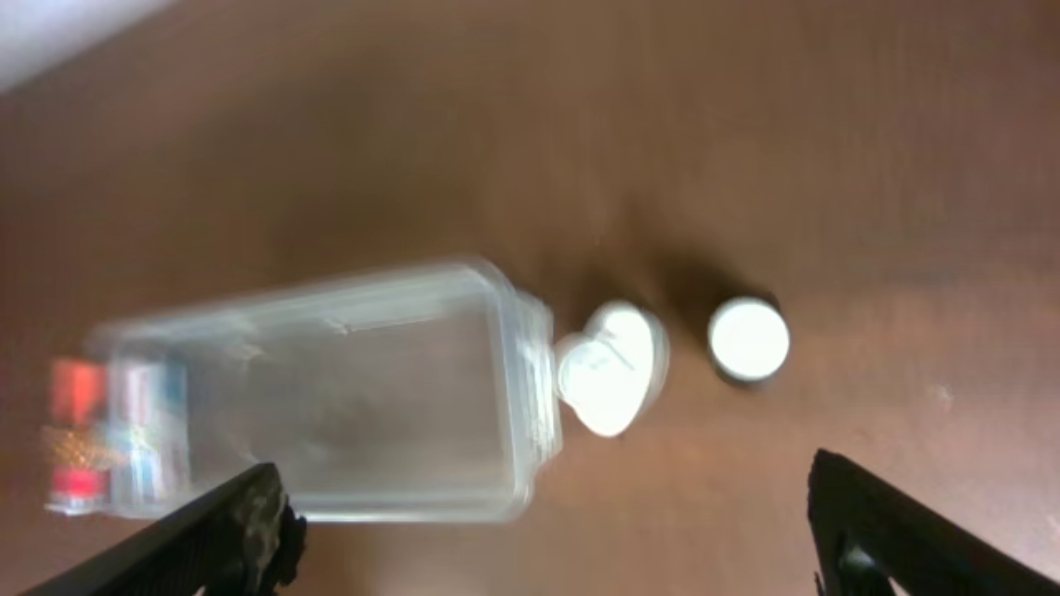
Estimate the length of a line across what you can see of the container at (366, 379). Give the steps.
Actual size ≈ 18.3 cm
Endpoints: (316, 285), (336, 520)
Size in pixels = √((336 - 316)² + (520 - 285)²) = 236 px
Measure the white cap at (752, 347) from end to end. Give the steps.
Actual size ≈ 3.4 cm
Endpoints: (730, 302), (767, 376)
Size in pixels = √((767 - 730)² + (376 - 302)²) = 83 px
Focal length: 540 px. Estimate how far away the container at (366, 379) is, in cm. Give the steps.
Depth = focal length × actual size / size in pixels = 540 × 18.3 / 236 = 41.9 cm
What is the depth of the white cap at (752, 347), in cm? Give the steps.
Depth = focal length × actual size / size in pixels = 540 × 3.4 / 83 = 22.1 cm
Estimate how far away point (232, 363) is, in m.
0.455
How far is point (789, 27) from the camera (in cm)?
32.0
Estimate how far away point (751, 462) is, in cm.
31.4
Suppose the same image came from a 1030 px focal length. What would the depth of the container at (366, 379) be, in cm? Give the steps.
Depth = focal length × actual size / size in pixels = 1030 × 18.3 / 236 = 79.9 cm
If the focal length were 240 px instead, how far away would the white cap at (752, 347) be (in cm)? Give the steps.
Depth = focal length × actual size / size in pixels = 240 × 3.4 / 83 = 9.8 cm
